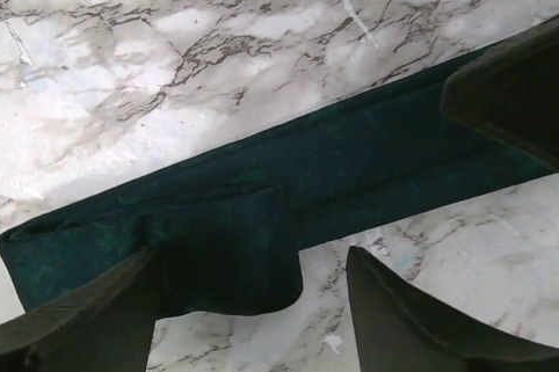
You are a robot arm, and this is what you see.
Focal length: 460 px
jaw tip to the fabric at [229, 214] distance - 0.02 m
